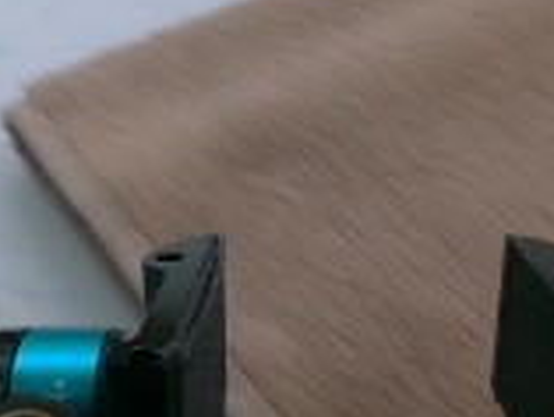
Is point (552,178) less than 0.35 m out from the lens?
Yes.
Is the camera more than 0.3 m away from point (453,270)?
No.
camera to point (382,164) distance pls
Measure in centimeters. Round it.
20 cm, roughly.
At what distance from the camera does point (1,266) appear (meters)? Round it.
Estimated at 0.18 m.
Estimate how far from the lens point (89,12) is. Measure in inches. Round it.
9 in or so.
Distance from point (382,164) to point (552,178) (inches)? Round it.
Looks like 2 in.
